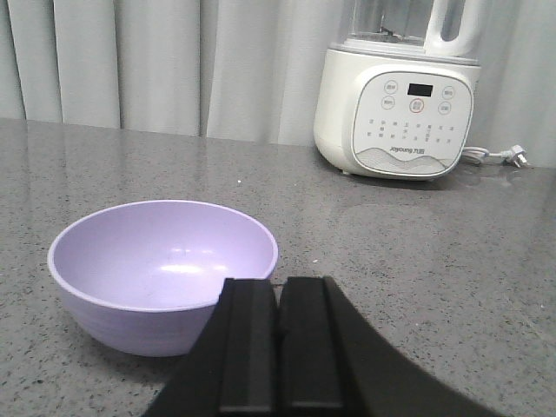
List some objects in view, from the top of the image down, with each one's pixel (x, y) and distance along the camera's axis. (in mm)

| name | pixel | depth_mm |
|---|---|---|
| white curtain | [237, 69] | 709 |
| white blender | [400, 77] | 535 |
| purple plastic bowl | [142, 278] | 306 |

